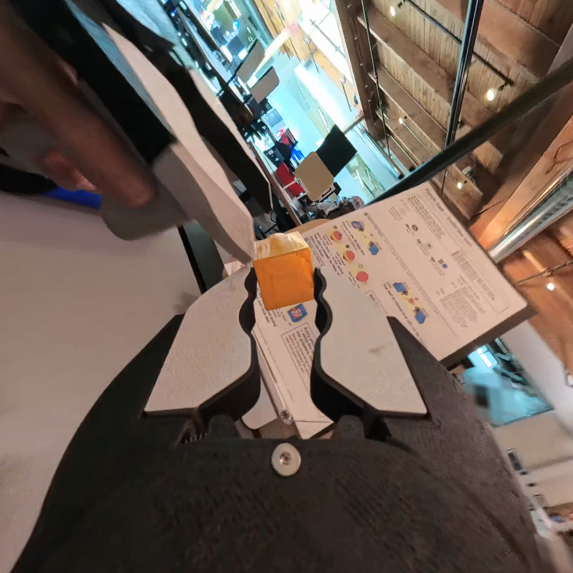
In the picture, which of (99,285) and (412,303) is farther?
(412,303)

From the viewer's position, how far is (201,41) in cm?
285.2

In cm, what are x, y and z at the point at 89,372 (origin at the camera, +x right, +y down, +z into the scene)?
(-21.4, 9.3, 27.1)

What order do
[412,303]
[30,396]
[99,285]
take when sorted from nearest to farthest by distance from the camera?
[30,396] < [99,285] < [412,303]

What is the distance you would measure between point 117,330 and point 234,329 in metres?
0.310

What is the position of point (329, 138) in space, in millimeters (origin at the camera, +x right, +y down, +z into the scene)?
(315, -1094, 1836)

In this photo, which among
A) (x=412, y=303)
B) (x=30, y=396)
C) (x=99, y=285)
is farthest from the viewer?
(x=412, y=303)

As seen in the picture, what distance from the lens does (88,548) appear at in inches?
1.55

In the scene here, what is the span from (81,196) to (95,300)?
16.6 cm

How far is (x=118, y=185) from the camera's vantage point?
0.099 metres

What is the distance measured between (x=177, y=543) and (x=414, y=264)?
0.464 meters

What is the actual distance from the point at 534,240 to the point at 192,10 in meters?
6.118

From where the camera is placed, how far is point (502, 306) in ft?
1.371

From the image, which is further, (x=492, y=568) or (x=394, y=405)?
(x=394, y=405)

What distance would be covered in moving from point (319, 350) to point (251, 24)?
7.172 m

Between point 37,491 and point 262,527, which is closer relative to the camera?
point 262,527

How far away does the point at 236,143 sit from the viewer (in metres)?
0.157

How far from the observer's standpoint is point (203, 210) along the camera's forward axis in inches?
3.97

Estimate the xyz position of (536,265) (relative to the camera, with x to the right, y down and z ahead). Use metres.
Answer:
(4.169, -0.352, 4.163)

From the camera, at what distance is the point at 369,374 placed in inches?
2.83

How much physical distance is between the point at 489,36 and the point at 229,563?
14.480 feet

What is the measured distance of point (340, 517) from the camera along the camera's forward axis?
0.141ft

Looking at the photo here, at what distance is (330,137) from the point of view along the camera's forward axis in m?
1.828
